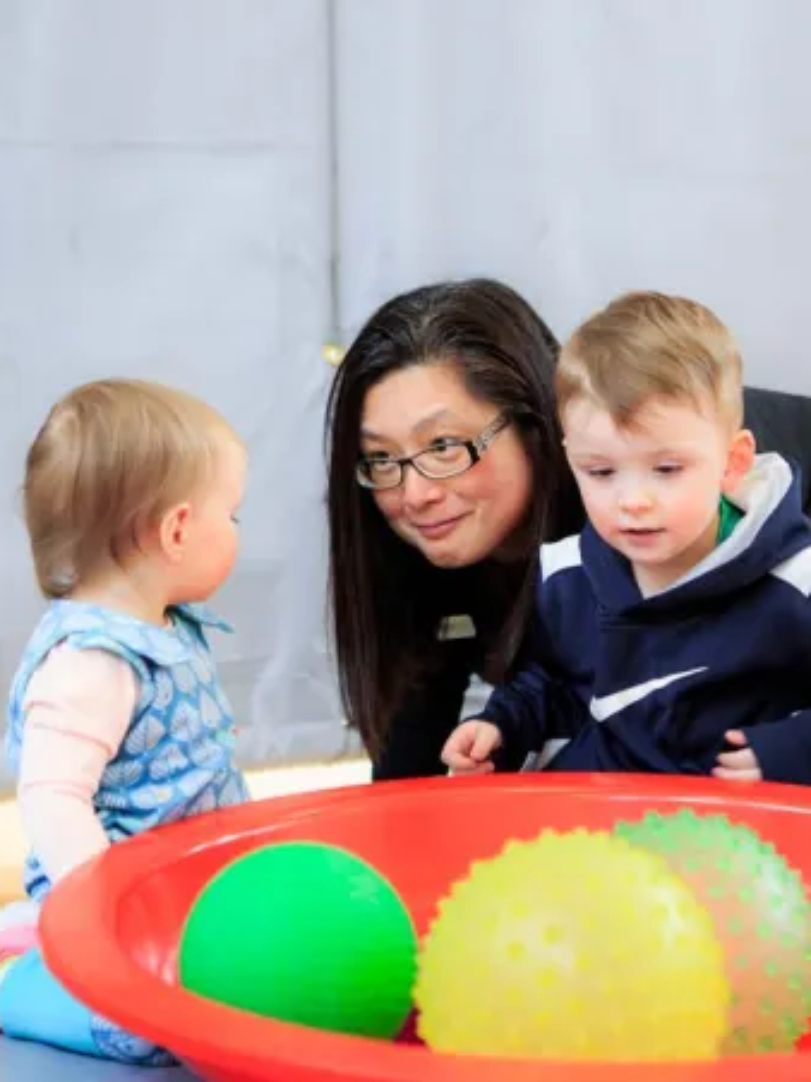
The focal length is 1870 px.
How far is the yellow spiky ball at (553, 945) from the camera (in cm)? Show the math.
Endpoints: (418, 949), (723, 949)
True size ~ 15.1 cm
Apparent size = 723 - 418 = 305 px
Depth = focal length * true size / apparent size = 1870 * 15.1 / 305 = 92.6 cm
